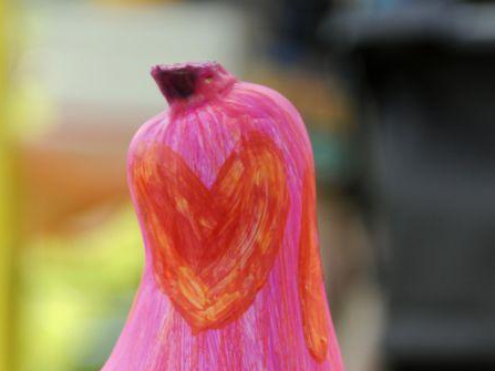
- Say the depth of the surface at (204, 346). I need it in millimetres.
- 780 millimetres.
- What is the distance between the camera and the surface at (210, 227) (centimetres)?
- 77.6 centimetres.
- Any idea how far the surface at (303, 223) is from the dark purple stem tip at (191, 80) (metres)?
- 0.073 metres.
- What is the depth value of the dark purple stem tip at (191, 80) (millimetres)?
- 776 millimetres.
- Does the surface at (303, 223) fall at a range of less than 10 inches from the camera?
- No.
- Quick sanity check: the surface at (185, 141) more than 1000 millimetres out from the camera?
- No.
